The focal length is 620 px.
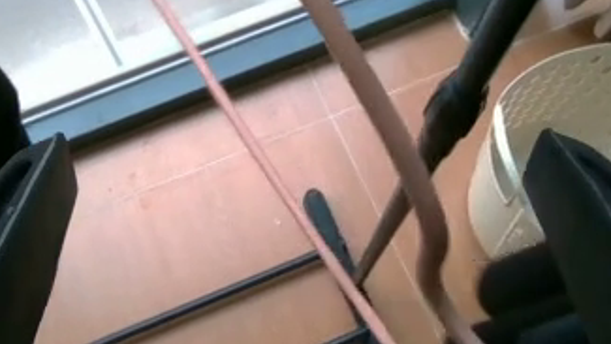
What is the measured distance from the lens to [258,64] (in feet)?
4.208

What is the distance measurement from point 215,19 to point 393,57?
15.48 inches

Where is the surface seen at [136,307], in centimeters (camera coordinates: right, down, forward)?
(-31.6, 25.2, 111.9)

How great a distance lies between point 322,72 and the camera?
1.322 metres

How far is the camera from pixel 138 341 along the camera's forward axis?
1096 mm

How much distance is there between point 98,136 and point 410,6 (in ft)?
2.356

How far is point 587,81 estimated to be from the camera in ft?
3.550

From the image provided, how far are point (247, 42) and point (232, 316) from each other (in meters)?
0.576

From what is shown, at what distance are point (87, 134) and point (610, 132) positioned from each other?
1.006 meters

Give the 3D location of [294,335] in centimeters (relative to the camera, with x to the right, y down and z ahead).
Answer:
(-2.3, 29.7, 111.3)

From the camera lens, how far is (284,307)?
3.711ft

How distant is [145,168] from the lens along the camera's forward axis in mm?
1227

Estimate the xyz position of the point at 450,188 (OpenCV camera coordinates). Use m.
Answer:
(0.290, 0.034, 1.271)

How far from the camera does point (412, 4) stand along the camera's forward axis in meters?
1.349

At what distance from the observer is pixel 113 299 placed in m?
1.122

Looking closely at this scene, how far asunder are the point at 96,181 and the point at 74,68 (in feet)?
0.747

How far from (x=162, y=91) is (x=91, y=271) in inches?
15.42

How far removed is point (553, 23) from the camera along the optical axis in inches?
56.45

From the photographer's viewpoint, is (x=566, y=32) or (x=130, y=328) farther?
(x=566, y=32)
